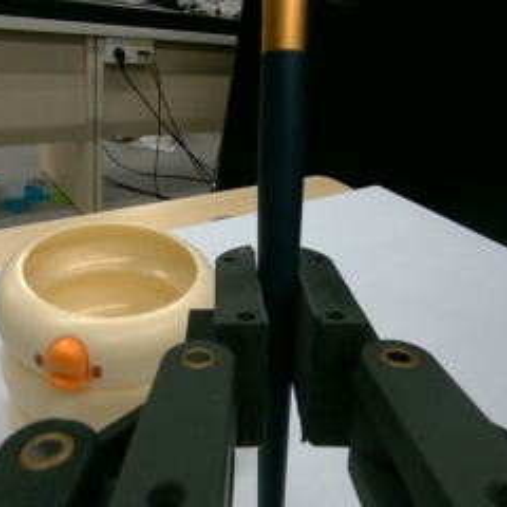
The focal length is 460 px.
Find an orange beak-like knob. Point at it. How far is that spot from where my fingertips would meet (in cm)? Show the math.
Where the fingertips would meet: at (271, 284), depth ≈ 11.4 cm
Orange beak-like knob: at (68, 355), depth ≈ 16.9 cm
Forward = object depth − fingertip depth = 16.9 − 11.4 = 5.5 cm
Right of the fingertips ≈ -7.0 cm
Down from the fingertips ≈ 3.0 cm
Straight-line distance = √(forward² + right² + down²) = √(5.5² + (-7.0)² + 3.0²) = 9.4 cm
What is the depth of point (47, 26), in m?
1.279
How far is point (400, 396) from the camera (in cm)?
6.2
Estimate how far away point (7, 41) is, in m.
1.305
